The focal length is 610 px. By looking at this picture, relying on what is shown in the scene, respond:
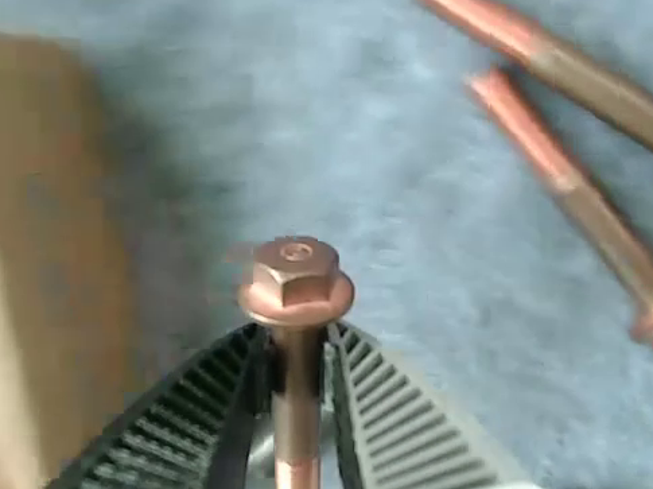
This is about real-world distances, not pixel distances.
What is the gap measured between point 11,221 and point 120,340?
2.11 inches

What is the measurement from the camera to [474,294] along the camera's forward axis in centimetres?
15.6

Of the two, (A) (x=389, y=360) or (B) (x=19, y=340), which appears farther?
(B) (x=19, y=340)

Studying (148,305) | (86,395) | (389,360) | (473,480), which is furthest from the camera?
(148,305)

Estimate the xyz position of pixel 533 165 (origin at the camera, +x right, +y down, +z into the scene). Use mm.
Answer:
(46, -18, 136)

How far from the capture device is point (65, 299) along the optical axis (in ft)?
0.506

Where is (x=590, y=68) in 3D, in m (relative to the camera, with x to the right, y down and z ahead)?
(0.054, -0.036, 0.126)

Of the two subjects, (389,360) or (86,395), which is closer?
(389,360)

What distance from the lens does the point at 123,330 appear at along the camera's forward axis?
18.0 cm

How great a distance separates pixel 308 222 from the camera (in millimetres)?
162

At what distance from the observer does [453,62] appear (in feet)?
0.460

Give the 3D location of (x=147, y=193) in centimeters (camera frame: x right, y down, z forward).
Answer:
(-5.1, -1.4, 17.1)

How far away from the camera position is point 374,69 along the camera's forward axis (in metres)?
0.145

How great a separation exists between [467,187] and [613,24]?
4.6cm

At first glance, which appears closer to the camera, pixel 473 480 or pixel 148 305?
pixel 473 480

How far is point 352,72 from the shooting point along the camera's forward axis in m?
0.146

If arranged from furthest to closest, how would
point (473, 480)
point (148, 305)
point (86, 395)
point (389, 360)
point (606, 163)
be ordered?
1. point (148, 305)
2. point (86, 395)
3. point (606, 163)
4. point (389, 360)
5. point (473, 480)

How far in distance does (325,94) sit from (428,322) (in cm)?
6.5

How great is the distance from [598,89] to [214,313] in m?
0.115

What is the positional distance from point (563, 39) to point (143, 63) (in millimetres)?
103

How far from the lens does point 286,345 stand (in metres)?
0.116

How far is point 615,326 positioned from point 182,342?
12.0cm

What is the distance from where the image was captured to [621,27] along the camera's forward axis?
130 millimetres
